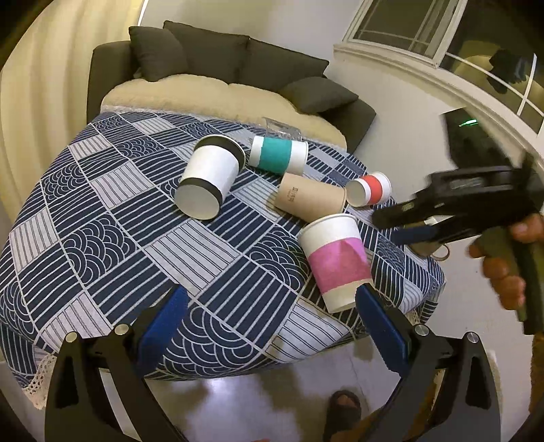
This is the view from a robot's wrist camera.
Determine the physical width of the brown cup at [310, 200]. 2.2 inches
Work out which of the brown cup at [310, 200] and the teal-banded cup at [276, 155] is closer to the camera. The brown cup
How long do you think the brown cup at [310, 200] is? 3.4 inches
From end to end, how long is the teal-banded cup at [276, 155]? 3.6 inches
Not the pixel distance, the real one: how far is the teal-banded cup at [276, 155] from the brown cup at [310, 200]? 4.3 inches
